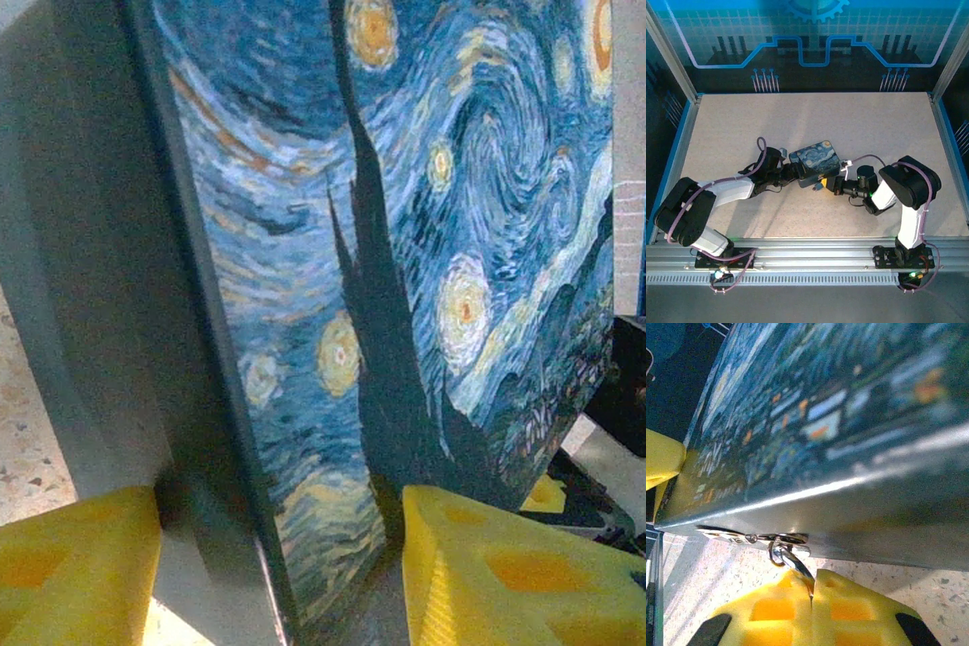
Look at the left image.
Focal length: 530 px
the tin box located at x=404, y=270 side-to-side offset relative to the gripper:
20 millimeters to the right
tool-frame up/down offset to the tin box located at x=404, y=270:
42 millimeters up
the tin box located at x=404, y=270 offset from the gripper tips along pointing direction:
11 millimeters
